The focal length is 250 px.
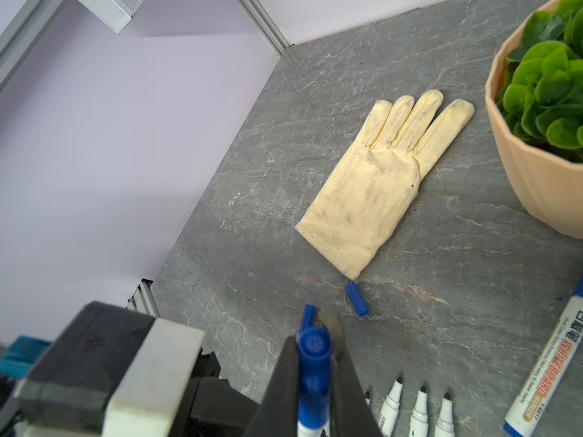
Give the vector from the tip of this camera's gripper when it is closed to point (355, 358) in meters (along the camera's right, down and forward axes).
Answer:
(0.061, 0.090, 0.163)

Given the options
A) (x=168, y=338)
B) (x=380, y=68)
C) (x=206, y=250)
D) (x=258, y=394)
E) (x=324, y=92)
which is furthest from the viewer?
(x=206, y=250)

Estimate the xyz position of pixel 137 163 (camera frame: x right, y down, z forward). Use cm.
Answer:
(-35.1, -12.0, 59.7)

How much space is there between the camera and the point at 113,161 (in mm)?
574

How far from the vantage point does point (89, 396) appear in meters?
0.083

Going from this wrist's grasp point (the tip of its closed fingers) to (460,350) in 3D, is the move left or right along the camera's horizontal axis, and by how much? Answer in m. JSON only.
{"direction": "right", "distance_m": 0.138}

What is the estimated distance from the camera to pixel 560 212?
0.145 m

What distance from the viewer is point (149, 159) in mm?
606

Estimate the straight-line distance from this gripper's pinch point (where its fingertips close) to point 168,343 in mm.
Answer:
55

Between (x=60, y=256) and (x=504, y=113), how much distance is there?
776mm

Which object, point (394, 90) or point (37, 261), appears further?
point (37, 261)

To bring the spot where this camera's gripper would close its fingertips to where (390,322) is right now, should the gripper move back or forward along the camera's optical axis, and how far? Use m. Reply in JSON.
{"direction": "forward", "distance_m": 0.151}

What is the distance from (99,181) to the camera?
0.571 m

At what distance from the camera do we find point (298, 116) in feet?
1.665

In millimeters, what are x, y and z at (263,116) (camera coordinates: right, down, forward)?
(-67, -238, 610)

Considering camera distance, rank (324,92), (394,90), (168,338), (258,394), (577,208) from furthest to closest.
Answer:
(324,92) → (394,90) → (258,394) → (577,208) → (168,338)

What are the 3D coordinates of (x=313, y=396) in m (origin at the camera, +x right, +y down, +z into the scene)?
(0.007, 0.052, 0.078)

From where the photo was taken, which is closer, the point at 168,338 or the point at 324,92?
the point at 168,338

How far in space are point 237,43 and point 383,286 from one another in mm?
675

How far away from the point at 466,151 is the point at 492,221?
82 mm

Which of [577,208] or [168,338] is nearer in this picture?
[168,338]

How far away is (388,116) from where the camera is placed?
0.330 metres

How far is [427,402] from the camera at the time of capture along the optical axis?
0.201 metres

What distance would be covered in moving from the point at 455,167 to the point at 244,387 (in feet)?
1.214

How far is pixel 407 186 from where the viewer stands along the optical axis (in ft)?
0.895

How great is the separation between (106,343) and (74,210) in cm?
61.6

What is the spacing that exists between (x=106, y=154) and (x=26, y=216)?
0.177m
